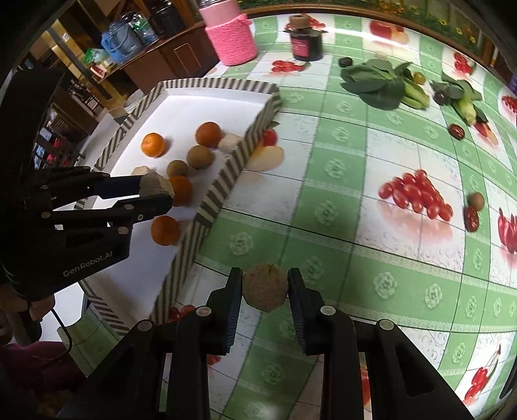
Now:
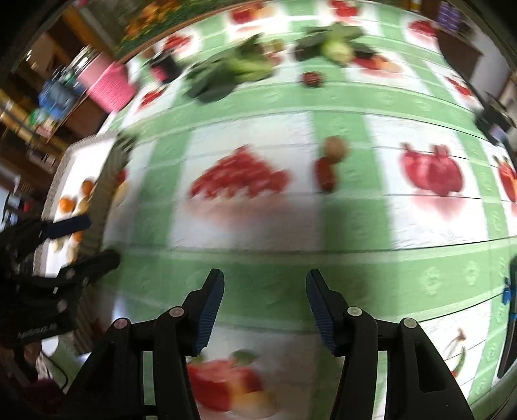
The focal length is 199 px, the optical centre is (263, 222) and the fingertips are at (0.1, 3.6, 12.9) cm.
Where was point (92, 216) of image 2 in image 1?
[229, 172]
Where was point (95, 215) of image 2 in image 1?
[231, 172]
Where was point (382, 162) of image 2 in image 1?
[490, 219]
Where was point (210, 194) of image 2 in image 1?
[400, 203]
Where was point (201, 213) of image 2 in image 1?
[391, 218]
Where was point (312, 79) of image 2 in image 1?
[457, 132]
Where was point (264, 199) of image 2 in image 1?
[438, 223]
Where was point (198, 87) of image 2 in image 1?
[368, 87]
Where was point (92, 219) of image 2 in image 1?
[226, 176]
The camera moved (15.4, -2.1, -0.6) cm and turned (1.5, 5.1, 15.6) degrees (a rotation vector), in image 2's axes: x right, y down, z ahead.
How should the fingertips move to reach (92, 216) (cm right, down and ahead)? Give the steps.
Match in image 1: (229, 172)
Lens distortion: too large to triangulate
Estimated depth ≈ 18.0 cm
Right of the camera ≈ -21.3 cm
Down from the camera ≈ -0.8 cm
From the fingertips = (right, down, depth) - fingertips = (-21.3, -0.8, 18.0) - (0.1, 3.6, 12.9) = (-21.4, -4.4, 5.1) cm
Would the fingertips close on that exact spot? no
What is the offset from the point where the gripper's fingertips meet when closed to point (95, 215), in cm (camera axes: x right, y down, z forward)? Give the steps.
Match in image 1: (231, 172)
Lens distortion: too large to triangulate
Estimated depth ≈ 18.6 cm
Right of the camera ≈ -21.2 cm
Down from the camera ≈ -0.9 cm
From the fingertips = (right, down, depth) - fingertips = (-21.2, -0.9, 18.6) - (0.1, 3.6, 12.9) = (-21.3, -4.5, 5.7) cm
Would the fingertips close on that exact spot? no
